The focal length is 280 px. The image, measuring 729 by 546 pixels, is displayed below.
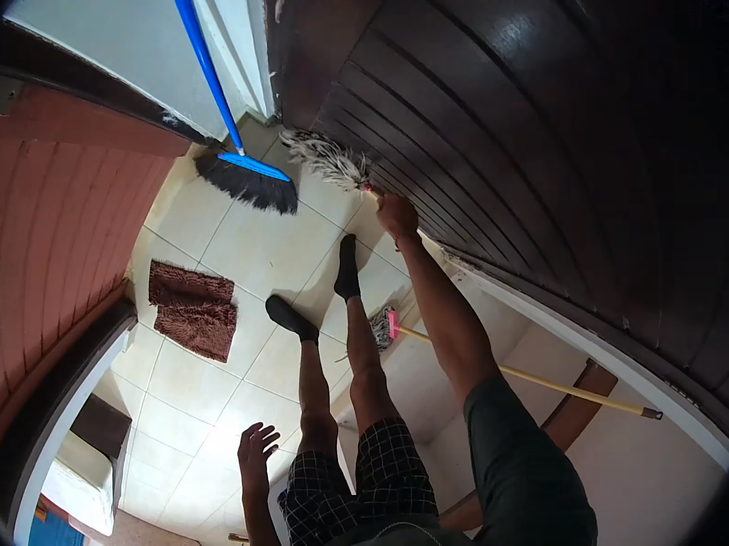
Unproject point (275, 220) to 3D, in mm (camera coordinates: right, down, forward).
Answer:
(-319, -188, 957)

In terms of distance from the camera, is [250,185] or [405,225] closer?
[405,225]

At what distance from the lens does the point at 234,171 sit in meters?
0.833

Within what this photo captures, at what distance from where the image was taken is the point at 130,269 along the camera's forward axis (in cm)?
82.8

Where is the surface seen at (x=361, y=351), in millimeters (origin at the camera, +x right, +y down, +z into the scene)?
(-7, 231, 801)

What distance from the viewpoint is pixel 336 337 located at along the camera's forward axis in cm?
118.8

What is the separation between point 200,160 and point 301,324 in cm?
74.0

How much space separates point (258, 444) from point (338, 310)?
738 millimetres

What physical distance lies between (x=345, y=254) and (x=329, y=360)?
1.685ft

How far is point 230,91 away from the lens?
56.9cm

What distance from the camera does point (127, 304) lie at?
2.674 ft

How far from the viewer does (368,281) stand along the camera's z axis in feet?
5.063

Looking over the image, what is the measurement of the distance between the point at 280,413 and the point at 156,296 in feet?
2.723

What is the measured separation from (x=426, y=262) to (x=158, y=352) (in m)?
1.188

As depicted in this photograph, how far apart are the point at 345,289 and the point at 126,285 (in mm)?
889

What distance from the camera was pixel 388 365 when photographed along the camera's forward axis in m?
1.219

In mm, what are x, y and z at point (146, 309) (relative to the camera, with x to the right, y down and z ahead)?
(-895, 155, 893)

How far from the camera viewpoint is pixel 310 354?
38.18 inches

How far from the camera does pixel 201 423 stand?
1.173 meters
